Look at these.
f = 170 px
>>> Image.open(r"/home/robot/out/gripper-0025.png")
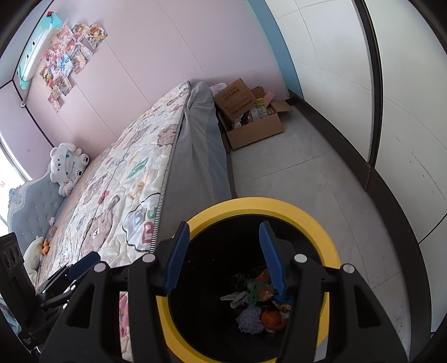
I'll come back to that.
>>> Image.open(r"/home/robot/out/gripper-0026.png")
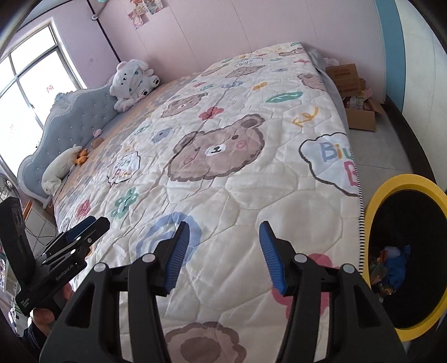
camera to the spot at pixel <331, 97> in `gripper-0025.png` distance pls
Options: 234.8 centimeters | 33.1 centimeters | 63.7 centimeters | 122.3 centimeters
63.7 centimeters
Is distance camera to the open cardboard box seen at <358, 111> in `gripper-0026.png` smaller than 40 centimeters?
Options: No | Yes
No
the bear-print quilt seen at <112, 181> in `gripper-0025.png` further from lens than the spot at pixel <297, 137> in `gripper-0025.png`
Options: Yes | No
No
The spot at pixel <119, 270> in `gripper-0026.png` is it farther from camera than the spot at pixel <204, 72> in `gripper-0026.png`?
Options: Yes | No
No
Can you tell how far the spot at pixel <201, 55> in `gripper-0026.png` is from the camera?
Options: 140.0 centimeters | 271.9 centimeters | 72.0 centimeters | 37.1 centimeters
140.0 centimeters
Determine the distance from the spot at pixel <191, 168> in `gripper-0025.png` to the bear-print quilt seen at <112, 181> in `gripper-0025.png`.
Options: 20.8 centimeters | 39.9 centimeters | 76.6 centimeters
39.9 centimeters
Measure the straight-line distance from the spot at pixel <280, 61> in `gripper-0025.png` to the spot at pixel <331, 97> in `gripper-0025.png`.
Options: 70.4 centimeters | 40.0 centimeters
70.4 centimeters
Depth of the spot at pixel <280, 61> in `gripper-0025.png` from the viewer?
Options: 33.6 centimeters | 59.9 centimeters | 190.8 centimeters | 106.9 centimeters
106.9 centimeters
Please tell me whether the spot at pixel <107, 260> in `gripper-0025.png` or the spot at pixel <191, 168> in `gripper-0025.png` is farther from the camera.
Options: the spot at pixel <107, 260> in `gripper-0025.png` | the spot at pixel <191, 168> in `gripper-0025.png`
the spot at pixel <191, 168> in `gripper-0025.png`
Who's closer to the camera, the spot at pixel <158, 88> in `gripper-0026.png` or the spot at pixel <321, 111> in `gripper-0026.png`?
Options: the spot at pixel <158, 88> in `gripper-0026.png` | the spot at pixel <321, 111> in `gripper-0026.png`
the spot at pixel <321, 111> in `gripper-0026.png`
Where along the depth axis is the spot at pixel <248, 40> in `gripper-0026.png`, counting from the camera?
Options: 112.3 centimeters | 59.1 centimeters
112.3 centimeters
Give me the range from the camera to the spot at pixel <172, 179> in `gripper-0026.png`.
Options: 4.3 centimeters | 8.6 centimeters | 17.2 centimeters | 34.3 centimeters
34.3 centimeters
